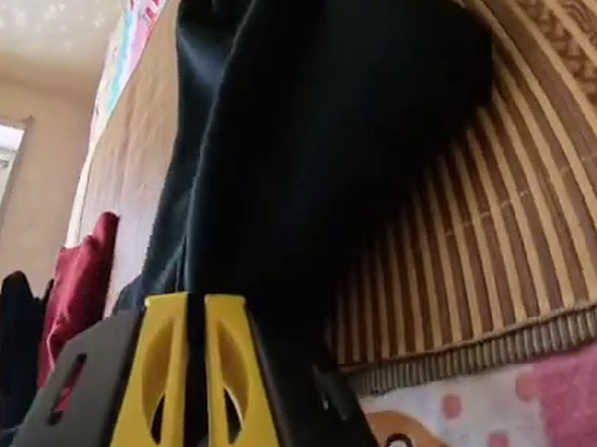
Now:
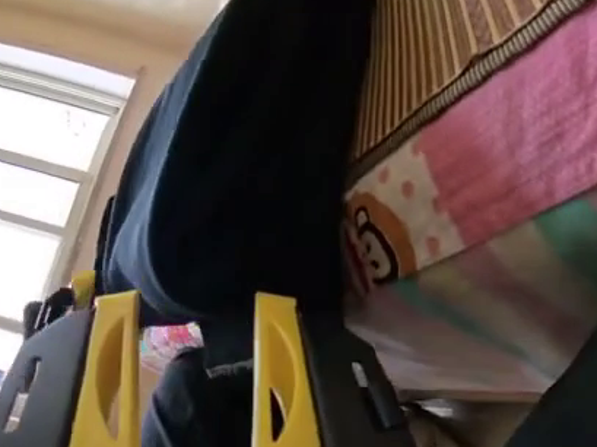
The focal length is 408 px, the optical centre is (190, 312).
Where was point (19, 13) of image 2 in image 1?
out of view
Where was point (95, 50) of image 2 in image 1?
out of view
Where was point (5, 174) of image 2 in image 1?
out of view
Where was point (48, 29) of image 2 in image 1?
out of view
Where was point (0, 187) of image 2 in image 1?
out of view
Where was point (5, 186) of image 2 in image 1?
out of view
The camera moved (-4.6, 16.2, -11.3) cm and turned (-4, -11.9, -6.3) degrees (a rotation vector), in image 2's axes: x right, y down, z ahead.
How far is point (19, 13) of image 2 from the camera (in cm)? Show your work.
In image 1: out of view, so can't triangulate
Depth by eye ~ 217.5 cm
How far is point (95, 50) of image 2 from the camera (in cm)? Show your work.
In image 1: out of view, so can't triangulate
Depth by eye ~ 228.9 cm
